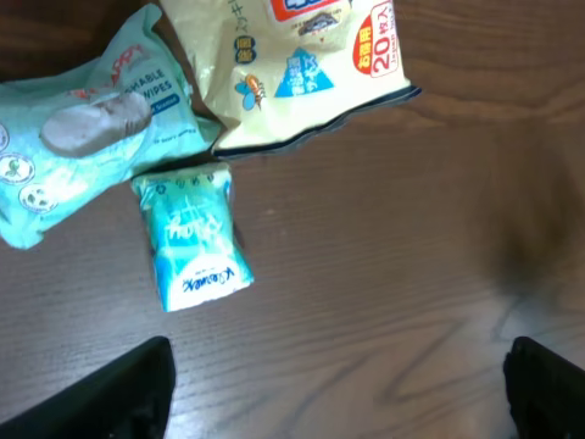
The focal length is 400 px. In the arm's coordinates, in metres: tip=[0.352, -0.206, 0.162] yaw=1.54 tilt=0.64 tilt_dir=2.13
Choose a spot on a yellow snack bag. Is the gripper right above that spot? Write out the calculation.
Yellow snack bag: at (294, 60)
Where the gripper would land: (199, 256)
Offset right in the image ≈ 0.043 m
Offset up in the image ≈ 0.101 m
Image right, in the arm's axes = (cos(yaw), sin(yaw)) = (cos(1.54), sin(1.54)) = (0.031, 1.000)
Image up, in the arm's axes = (-sin(yaw), cos(yaw)) = (-1.000, 0.031)
Move = offset right × image right + offset up × image up = 0.043 × (0.031, 1.000) + 0.101 × (-1.000, 0.031) = (-0.100, 0.046) m
Goal = tip + move = (0.352, -0.206) + (-0.100, 0.046) = (0.252, -0.160) m
Length of the move = √((-0.100)² + 0.046²) = 0.110 m
Lined up (within 0.02 m)? 0.110 ≥ 0.02, so no
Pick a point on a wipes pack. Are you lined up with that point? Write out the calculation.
Wipes pack: at (50, 138)
Where the gripper would land: (199, 256)
Offset right in the image ≈ -0.062 m
Offset up in the image ≈ 0.058 m
Image right, in the arm's axes = (cos(yaw), sin(yaw)) = (cos(1.54), sin(1.54)) = (0.031, 1.000)
Image up, in the arm's axes = (-sin(yaw), cos(yaw)) = (-1.000, 0.031)
Move = offset right × image right + offset up × image up = -0.062 × (0.031, 1.000) + 0.058 × (-1.000, 0.031) = (-0.060, -0.060) m
Goal = tip + move = (0.352, -0.206) + (-0.060, -0.060) = (0.292, -0.266) m
Length of the move = √((-0.060)² + (-0.060)²) = 0.085 m
Lined up (within 0.02 m)? 0.085 ≥ 0.02, so no
